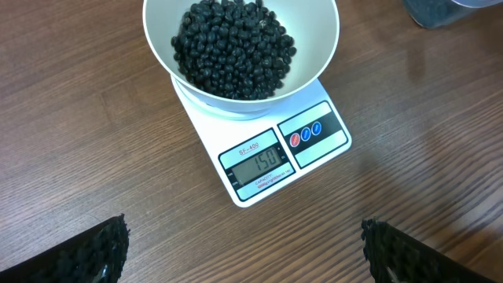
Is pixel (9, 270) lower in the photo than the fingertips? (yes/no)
yes
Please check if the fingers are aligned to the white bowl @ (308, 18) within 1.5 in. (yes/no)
no
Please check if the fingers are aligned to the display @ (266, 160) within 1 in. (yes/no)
no
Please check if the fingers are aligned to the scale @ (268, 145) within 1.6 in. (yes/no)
no
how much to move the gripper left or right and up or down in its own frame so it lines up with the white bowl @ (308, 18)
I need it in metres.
right: 0.058 m / up: 0.072 m
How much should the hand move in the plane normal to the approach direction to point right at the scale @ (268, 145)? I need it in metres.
right: 0.018 m / down: 0.053 m
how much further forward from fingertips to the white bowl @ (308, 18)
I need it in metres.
0.222 m
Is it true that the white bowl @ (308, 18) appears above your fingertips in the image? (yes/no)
yes
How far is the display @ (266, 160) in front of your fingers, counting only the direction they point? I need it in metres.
0.166 m
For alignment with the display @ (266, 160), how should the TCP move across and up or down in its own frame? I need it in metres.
right: 0.015 m / down: 0.066 m
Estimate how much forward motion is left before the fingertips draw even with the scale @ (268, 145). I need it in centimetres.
17.5 cm
